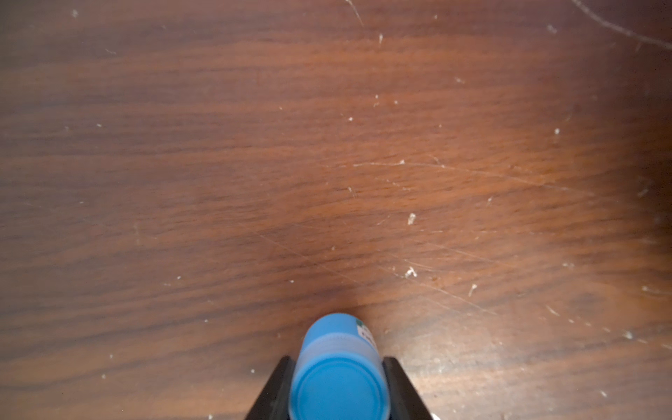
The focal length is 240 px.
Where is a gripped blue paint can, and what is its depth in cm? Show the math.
Location: (339, 382)
Endpoints: (295, 366), (382, 366)
Size in the image = 382 - 295 = 87 px
Actual size ≈ 2.9 cm
Depth = focal length * actual size / size in the image = 240 * 2.9 / 87 = 8.0 cm
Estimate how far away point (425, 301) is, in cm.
11.2
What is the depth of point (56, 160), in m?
0.109
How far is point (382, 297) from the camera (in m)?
0.111
